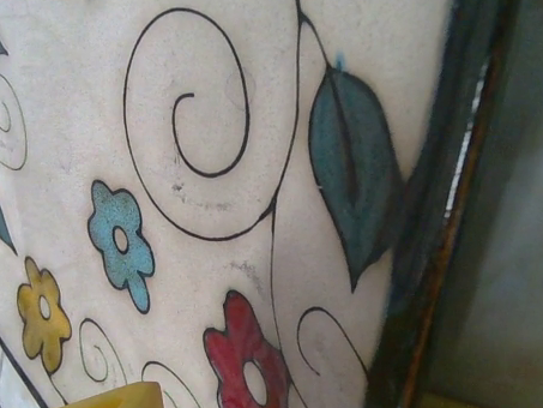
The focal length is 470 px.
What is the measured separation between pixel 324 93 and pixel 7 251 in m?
0.186

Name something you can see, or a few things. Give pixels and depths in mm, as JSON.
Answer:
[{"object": "floral plate", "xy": [239, 174], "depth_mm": 91}]

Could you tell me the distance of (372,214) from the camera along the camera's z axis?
2.56 inches

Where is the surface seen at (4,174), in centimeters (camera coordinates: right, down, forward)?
(-10.7, -1.2, 18.7)

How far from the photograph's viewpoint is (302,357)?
8.3cm

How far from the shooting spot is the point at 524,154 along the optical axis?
0.065m

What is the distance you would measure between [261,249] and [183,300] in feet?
0.118

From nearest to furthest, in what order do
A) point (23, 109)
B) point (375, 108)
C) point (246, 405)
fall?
point (375, 108) → point (246, 405) → point (23, 109)

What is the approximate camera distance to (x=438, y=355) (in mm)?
81

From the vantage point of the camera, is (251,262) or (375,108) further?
(251,262)

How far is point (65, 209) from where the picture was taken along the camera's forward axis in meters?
0.154

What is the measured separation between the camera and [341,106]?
0.068m

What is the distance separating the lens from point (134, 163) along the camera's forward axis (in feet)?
0.383

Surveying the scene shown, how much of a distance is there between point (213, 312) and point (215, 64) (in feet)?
0.178

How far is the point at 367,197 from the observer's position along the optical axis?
0.065 m

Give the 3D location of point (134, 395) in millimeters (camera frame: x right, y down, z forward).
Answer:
(-24, 33, 79)

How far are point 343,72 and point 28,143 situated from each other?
0.444 ft

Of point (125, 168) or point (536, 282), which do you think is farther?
point (125, 168)
